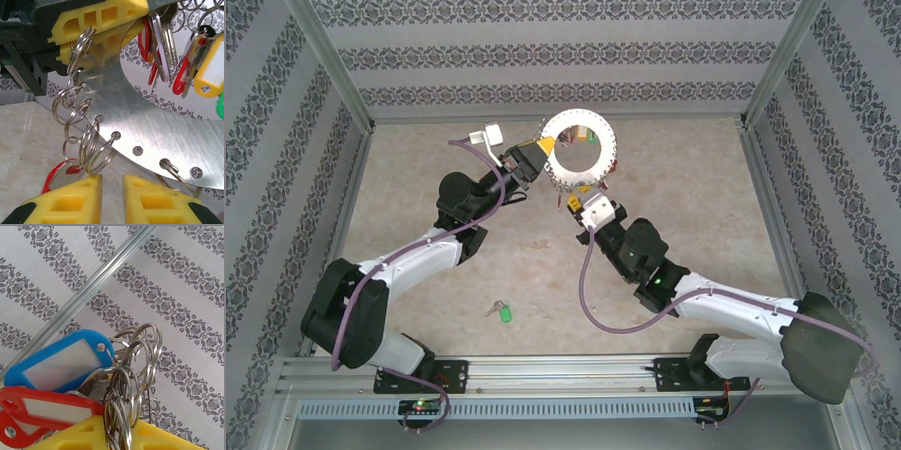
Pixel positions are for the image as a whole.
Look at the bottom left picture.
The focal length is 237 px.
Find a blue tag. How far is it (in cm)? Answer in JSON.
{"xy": [63, 361], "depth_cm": 10.9}
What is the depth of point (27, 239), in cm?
53.1
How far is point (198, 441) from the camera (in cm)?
65.6
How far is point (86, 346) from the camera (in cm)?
10.8
